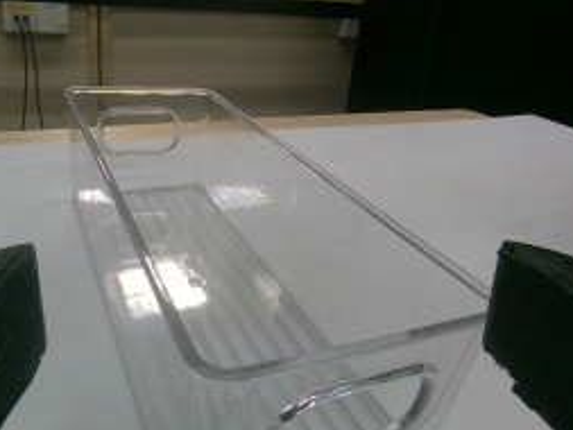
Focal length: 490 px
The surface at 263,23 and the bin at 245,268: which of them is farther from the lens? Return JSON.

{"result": "surface at 263,23"}

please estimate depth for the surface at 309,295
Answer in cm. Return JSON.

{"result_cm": 25.7}

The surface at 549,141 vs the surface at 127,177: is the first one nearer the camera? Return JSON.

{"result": false}

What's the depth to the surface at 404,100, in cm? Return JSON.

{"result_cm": 164.1}

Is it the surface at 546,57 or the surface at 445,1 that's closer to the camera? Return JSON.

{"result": "surface at 546,57"}

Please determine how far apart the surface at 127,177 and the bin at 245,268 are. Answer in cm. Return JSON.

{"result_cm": 12.3}

